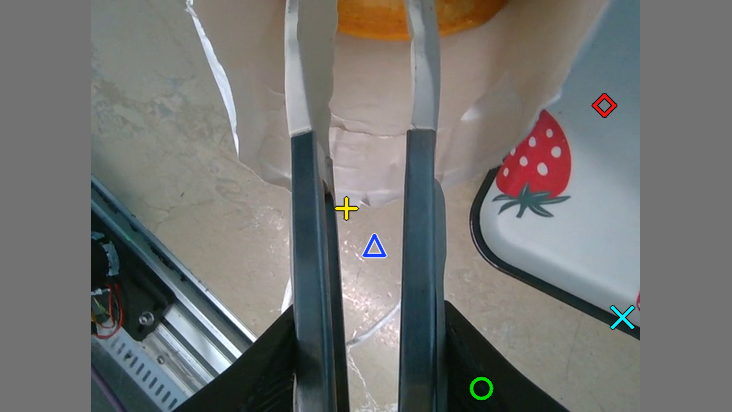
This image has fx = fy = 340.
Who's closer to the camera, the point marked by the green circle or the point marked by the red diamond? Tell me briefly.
The point marked by the green circle is closer to the camera.
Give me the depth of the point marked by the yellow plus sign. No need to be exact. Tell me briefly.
311 millimetres.
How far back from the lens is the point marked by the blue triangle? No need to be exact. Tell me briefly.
I'd say 308 millimetres.
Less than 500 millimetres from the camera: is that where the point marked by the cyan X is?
Yes
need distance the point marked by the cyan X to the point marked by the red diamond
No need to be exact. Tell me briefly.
Approximately 165 millimetres.
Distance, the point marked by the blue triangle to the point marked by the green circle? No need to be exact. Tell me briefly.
About 247 millimetres apart.
